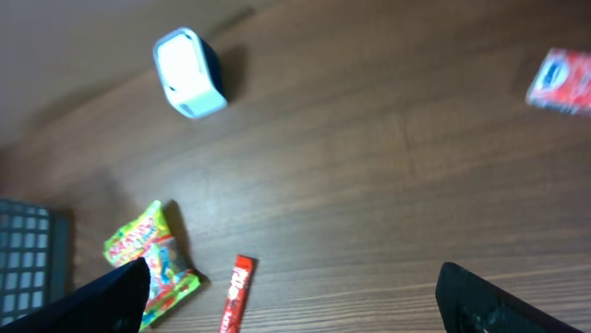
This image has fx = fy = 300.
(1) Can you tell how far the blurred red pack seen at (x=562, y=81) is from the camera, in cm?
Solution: 31.3 centimetres.
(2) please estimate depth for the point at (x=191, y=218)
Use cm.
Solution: 51.2 centimetres.
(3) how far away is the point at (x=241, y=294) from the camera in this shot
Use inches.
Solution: 16.9 inches.
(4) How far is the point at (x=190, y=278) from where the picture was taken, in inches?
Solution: 18.2 inches.
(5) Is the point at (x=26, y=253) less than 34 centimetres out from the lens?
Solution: No.
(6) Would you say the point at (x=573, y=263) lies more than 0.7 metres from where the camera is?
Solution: No.
